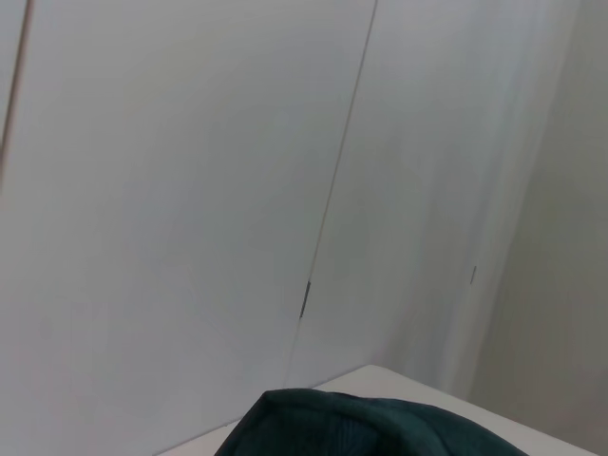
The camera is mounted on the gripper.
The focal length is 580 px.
deeper object, pixel x=105, y=66 vs pixel x=564, y=246 = pixel x=564, y=246
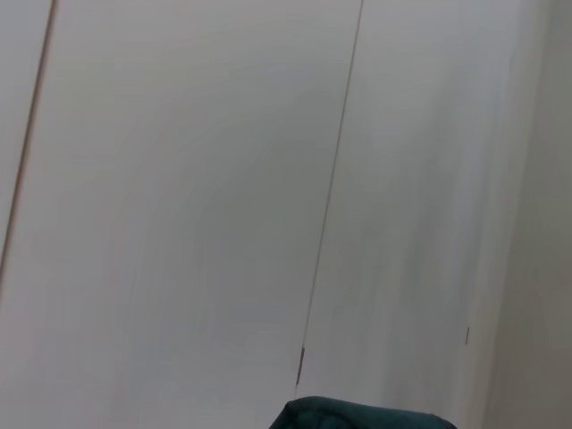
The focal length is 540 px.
deeper object, pixel x=502, y=132 vs pixel x=312, y=264 = pixel x=502, y=132
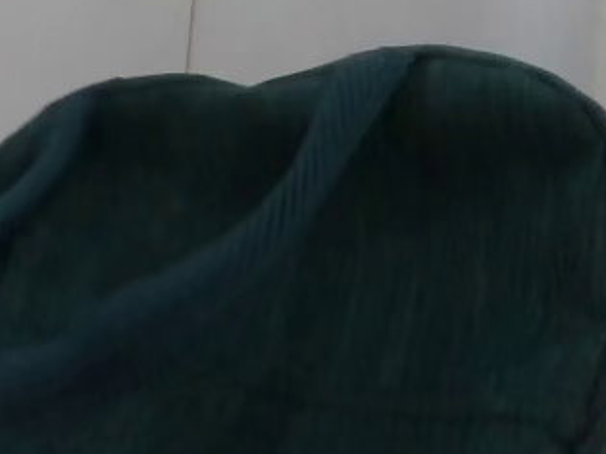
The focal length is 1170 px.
deeper object, pixel x=329, y=50 vs pixel x=210, y=39 = pixel x=329, y=50
